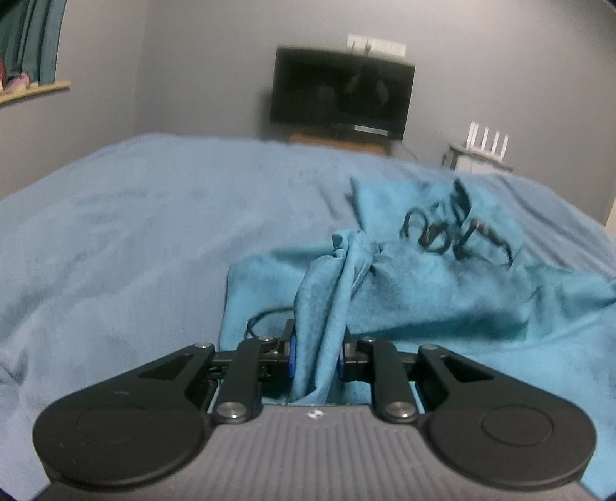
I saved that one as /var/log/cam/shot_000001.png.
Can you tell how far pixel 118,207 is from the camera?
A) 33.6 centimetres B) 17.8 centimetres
A
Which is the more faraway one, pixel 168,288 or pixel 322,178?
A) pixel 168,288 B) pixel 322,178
B
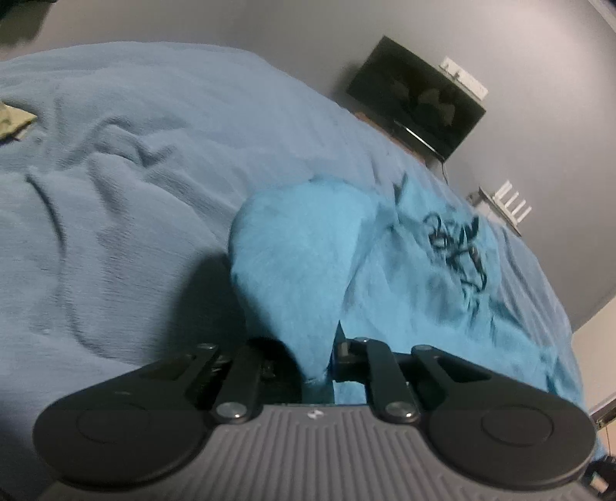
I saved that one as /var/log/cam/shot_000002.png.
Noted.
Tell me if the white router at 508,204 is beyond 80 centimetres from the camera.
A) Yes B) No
A
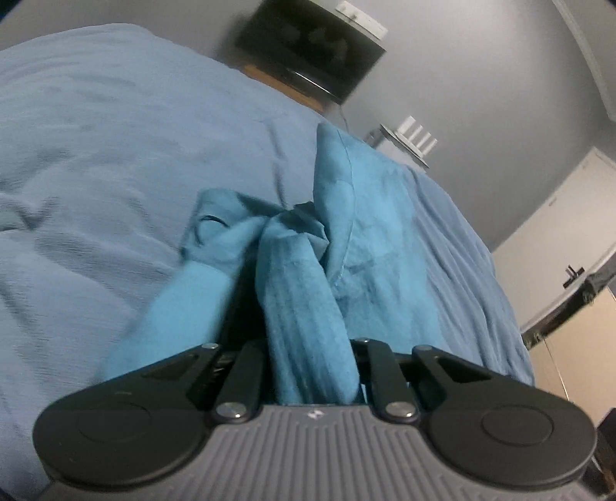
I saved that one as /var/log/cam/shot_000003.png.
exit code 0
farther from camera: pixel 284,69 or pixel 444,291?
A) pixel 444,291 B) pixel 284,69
B
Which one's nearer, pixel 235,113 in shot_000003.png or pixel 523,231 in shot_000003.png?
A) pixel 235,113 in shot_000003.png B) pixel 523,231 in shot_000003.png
A
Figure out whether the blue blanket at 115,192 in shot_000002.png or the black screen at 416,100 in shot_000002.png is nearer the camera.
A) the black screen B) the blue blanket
B
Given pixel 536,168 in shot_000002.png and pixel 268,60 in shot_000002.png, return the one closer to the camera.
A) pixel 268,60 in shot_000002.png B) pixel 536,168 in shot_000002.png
B
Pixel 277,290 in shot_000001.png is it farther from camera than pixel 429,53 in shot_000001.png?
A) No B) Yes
A
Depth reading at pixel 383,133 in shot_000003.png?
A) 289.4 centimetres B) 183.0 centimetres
B
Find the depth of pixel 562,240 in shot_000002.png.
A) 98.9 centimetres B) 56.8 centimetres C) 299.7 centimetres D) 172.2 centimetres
D
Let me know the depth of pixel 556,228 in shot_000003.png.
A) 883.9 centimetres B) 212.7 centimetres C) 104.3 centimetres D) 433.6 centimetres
B
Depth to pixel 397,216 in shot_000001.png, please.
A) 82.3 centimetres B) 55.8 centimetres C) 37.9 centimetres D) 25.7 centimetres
C
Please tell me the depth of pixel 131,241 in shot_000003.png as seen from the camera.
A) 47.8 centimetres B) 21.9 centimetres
B
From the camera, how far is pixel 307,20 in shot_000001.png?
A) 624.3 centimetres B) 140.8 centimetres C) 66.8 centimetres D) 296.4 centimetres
B
